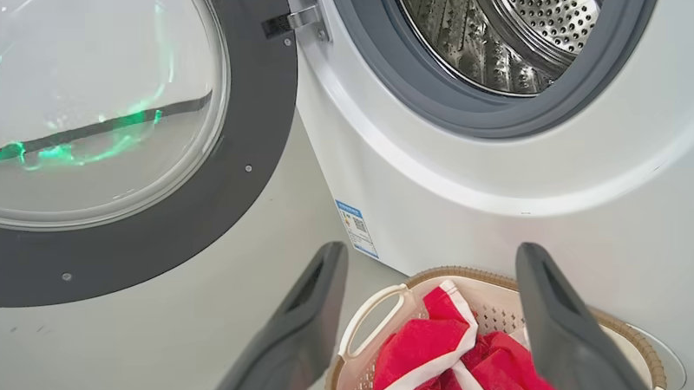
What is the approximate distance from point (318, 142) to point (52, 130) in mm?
324

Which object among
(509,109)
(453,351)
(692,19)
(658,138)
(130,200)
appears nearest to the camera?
(692,19)

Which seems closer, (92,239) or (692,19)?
(692,19)

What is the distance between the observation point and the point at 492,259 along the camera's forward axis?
19.84 inches

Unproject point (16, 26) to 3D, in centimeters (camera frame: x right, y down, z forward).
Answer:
(-29.2, -15.0, 43.0)

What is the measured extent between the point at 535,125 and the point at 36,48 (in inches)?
18.36

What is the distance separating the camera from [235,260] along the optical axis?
0.97 metres

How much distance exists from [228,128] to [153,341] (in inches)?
19.73

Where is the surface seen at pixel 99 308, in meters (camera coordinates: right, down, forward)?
(-0.512, 0.239, 0.961)

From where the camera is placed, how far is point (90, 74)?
1.528 feet

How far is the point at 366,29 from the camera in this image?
49.9 cm

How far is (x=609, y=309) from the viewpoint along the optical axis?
0.40 metres

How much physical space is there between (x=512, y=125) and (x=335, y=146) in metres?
0.30

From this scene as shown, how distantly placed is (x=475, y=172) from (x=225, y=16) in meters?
0.32

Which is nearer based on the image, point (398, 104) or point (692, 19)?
point (692, 19)

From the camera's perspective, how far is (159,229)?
537mm

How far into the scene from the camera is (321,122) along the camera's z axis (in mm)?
641

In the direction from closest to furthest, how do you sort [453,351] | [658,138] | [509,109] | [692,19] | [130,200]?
[692,19] → [658,138] → [509,109] → [453,351] → [130,200]

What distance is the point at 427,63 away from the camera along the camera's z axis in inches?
20.88

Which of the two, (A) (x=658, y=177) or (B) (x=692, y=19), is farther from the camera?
(A) (x=658, y=177)

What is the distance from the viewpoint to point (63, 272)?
50.6cm

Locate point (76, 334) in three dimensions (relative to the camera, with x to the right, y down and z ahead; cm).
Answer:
(-52.9, 27.7, 90.8)

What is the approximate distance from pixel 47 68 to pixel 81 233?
170 millimetres
